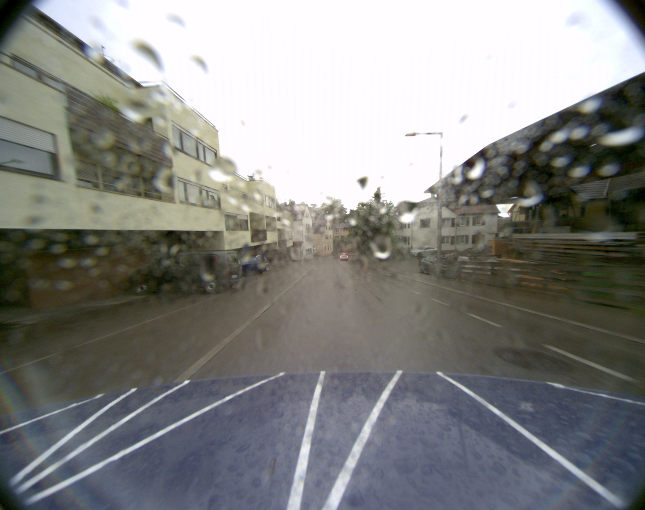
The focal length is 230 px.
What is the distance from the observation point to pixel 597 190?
20820 mm

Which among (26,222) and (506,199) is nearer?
(26,222)

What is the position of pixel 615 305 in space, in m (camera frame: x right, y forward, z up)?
(7.30, 5.68, -1.21)

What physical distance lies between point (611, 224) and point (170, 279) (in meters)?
34.0

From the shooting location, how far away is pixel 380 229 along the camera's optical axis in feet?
138

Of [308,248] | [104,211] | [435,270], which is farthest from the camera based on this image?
[308,248]

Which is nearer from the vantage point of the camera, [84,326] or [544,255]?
[84,326]

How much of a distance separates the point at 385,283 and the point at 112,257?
511 inches

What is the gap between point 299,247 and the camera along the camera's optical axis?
144 ft

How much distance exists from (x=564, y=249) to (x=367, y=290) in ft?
29.7

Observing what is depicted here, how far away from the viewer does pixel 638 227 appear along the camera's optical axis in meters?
18.1

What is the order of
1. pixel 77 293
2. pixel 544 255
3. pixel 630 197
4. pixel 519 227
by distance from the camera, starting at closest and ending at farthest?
pixel 77 293
pixel 544 255
pixel 630 197
pixel 519 227

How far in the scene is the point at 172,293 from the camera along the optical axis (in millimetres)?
10960

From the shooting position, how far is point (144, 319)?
6385 mm

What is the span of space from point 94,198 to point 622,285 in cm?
1509

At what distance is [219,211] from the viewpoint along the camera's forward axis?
49.1ft

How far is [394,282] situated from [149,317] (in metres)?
11.5

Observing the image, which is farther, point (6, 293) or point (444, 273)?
point (444, 273)

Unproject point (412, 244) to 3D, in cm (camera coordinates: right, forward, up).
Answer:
(1317, 3343, 190)

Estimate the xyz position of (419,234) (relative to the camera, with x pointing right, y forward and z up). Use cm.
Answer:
(1409, 3316, 339)

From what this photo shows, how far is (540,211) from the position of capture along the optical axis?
23.9 meters

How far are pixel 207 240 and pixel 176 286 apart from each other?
6798mm

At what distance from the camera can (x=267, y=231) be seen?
23985 mm
